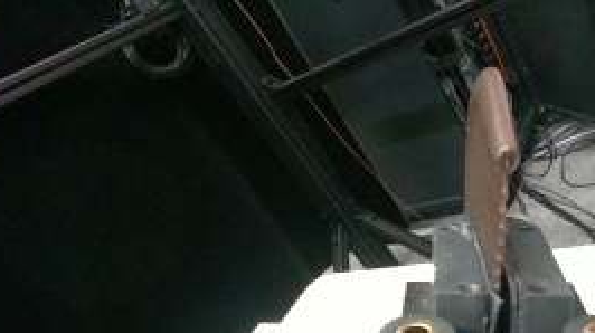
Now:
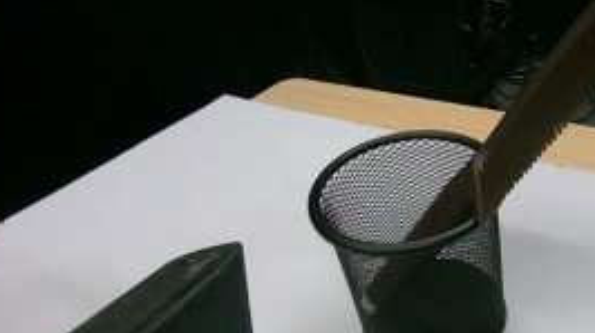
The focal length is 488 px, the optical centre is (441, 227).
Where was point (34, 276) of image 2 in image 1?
out of view
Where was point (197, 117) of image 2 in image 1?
out of view
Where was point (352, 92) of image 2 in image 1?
[376, 275]
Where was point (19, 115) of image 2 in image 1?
out of view
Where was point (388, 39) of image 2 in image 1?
[407, 169]
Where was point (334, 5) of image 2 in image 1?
[349, 160]
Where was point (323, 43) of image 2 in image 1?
[350, 196]
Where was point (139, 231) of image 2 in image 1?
out of view
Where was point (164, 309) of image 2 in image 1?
on the gripper
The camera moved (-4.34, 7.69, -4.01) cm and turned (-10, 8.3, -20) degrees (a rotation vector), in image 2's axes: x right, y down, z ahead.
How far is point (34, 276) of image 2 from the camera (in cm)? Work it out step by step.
In image 1: out of view, so can't triangulate
Depth by eye ≈ 35.2 cm
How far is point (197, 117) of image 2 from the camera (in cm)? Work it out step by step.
In image 1: out of view, so can't triangulate
Depth by eye ≈ 51.8 cm
